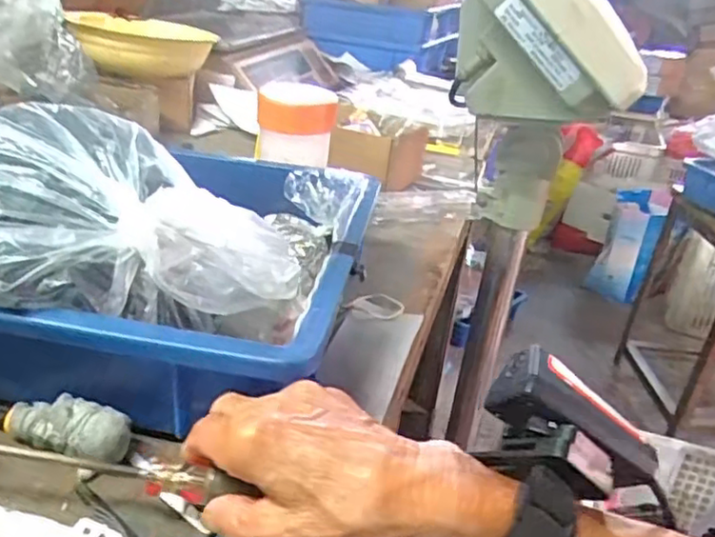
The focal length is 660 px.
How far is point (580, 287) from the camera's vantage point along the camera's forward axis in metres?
2.063

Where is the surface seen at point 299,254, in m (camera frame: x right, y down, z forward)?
(-0.045, -0.011, 0.504)

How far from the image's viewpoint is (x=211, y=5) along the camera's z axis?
1365 millimetres

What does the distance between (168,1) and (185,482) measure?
1.275 meters

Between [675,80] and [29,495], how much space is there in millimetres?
2745

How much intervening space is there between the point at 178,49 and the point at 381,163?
1.059 feet

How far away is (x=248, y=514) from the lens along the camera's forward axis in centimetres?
26.9

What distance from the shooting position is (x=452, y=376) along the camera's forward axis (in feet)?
4.628

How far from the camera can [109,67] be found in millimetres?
790

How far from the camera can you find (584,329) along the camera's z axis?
1824 mm

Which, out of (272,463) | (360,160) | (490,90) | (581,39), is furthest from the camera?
(360,160)

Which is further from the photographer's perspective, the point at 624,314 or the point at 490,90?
the point at 624,314

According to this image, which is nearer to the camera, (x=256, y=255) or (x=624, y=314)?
(x=256, y=255)

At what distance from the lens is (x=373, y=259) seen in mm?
591

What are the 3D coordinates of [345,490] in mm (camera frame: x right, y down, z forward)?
(-5, 84, 250)

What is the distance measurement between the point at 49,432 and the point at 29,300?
7.1cm

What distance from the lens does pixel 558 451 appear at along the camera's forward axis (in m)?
0.263

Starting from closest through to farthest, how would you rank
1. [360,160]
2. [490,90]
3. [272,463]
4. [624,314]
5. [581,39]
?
[272,463] < [581,39] < [490,90] < [360,160] < [624,314]

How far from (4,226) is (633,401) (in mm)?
1485

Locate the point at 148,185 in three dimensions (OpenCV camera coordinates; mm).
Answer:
(-123, -49, 380)

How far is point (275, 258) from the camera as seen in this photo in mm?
367

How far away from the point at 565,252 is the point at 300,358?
2.010m

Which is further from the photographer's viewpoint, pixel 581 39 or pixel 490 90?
pixel 490 90
